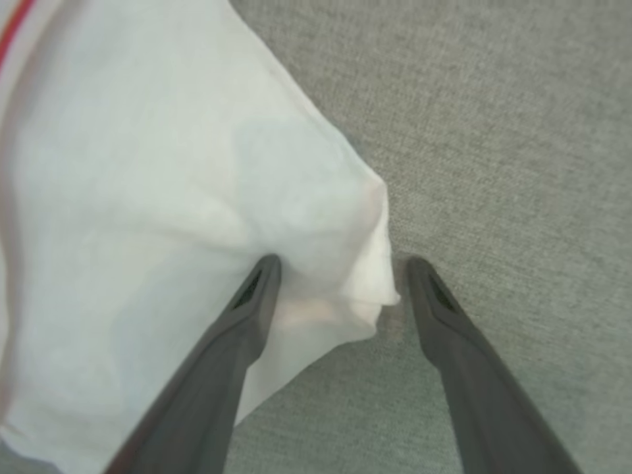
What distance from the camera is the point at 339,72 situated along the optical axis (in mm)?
99

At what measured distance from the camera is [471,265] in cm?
10.7

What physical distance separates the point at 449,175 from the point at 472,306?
0.150 feet

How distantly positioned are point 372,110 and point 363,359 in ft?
0.28

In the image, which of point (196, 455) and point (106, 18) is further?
point (106, 18)

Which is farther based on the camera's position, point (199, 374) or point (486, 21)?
point (486, 21)

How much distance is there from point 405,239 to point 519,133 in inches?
1.92

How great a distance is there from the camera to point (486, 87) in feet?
0.32

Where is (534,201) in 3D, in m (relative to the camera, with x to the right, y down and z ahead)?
(0.071, -0.012, 0.102)

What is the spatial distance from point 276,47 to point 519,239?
0.327ft

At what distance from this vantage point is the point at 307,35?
3.83 inches

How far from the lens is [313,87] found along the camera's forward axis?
0.10 meters

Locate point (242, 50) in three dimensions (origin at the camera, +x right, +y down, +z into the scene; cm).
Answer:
(-2.2, -5.6, 9.7)

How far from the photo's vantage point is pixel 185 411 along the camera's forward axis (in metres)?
0.06

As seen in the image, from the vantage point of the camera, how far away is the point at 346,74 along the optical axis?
0.325 feet

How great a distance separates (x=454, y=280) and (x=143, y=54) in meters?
0.12

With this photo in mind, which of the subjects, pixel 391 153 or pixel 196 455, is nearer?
pixel 196 455

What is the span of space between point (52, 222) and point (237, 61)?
7.4cm

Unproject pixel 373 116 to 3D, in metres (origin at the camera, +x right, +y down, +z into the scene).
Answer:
(0.018, -0.038, 0.101)

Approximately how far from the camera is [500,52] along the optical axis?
0.09m

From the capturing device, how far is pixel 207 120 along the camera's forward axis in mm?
98
